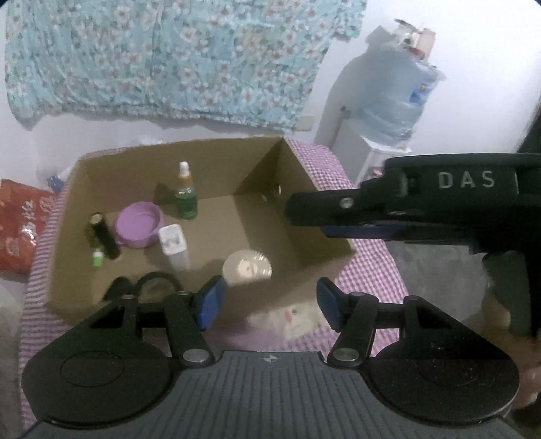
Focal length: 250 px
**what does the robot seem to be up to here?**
it looks like it's picking items out of a box or putting them into it.

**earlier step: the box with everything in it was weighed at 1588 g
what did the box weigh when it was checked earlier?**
it weighed 1588 g.

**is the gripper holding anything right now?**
no, its black jaws are open and look empty.

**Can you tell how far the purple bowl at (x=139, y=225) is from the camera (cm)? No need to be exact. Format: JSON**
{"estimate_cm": 34}

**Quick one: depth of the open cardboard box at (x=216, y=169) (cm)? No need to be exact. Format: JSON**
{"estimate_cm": 37}

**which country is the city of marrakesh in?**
morocco

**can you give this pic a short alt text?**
black gripper over a box of small items

